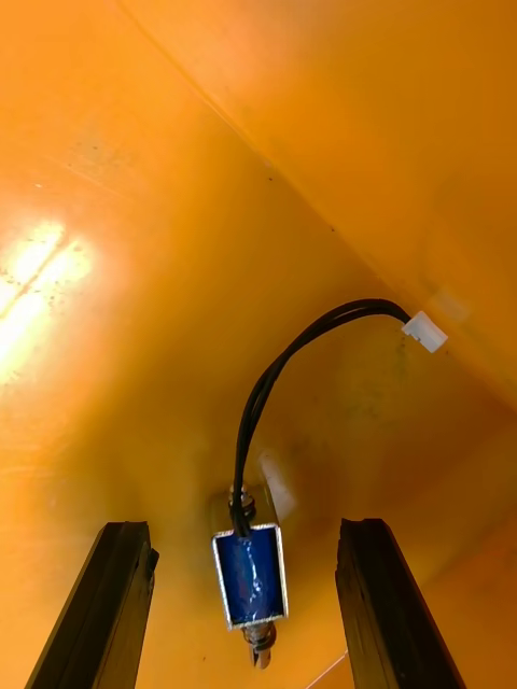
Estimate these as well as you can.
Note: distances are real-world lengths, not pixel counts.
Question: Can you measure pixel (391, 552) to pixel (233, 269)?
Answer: 6.8 cm

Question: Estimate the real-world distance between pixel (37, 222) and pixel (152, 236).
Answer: 2.2 cm

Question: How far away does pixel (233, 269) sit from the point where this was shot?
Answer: 8.9 cm

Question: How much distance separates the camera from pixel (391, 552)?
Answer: 8.8 cm

